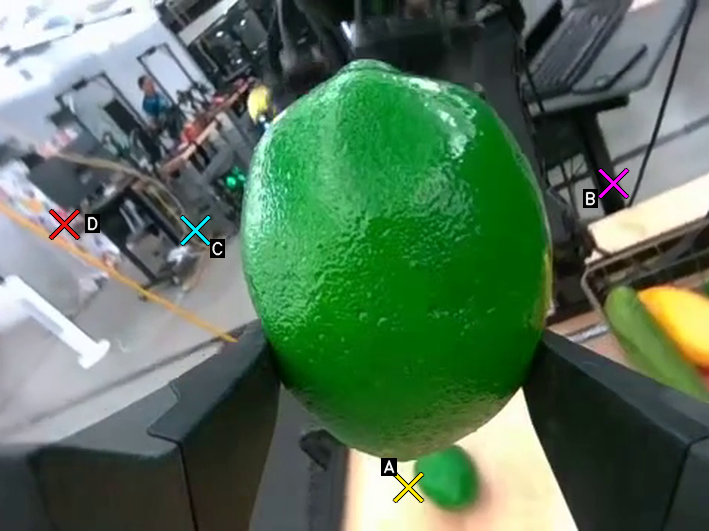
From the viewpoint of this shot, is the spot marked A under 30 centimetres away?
no
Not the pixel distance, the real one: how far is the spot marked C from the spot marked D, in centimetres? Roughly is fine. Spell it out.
one hundred thirteen centimetres
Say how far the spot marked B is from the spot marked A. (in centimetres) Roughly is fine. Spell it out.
one hundred forty-seven centimetres
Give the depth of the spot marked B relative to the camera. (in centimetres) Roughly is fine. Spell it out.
one hundred sixty-five centimetres
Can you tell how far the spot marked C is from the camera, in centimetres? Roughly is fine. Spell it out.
four hundred sixty-eight centimetres
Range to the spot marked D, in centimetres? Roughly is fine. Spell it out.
four hundred thirty-three centimetres
